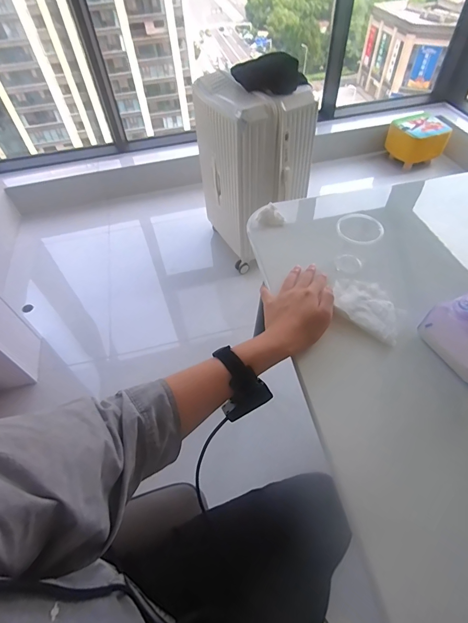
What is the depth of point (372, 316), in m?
0.513
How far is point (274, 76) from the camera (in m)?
1.119
